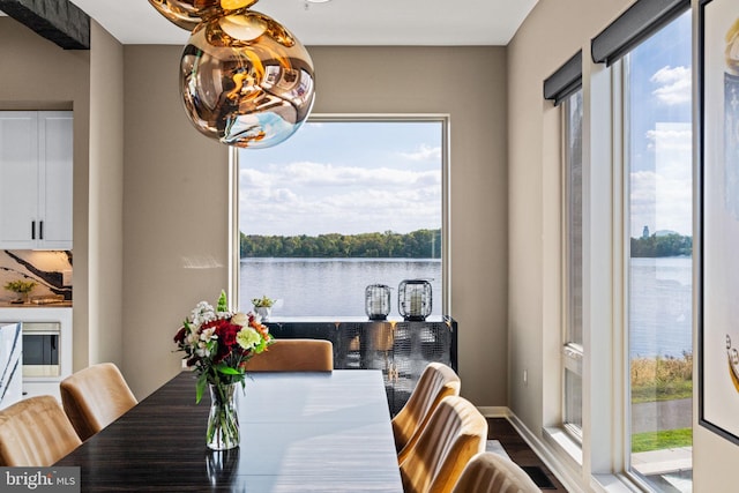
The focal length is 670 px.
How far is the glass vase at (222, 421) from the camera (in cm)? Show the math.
Endpoints: (222, 384), (221, 451)
Actual span ≈ 20.4 cm
Apparent span = √((222 - 221)² + (451 - 384)²) = 67 px
Distance from the camera = focal length × actual span / apparent span = 670 × 20.4 / 67 = 204.0 cm
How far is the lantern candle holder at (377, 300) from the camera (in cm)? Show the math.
Endpoints: (377, 283), (377, 320)
Actual span ≈ 27.4 cm
Apparent span = 320 - 283 = 37 px
Distance from the camera = focal length × actual span / apparent span = 670 × 27.4 / 37 = 496.2 cm
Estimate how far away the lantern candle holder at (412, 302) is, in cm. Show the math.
Endpoints: (414, 279), (414, 321)
Actual span ≈ 31.0 cm
Apparent span = 321 - 279 = 42 px
Distance from the camera = focal length × actual span / apparent span = 670 × 31.0 / 42 = 494.5 cm
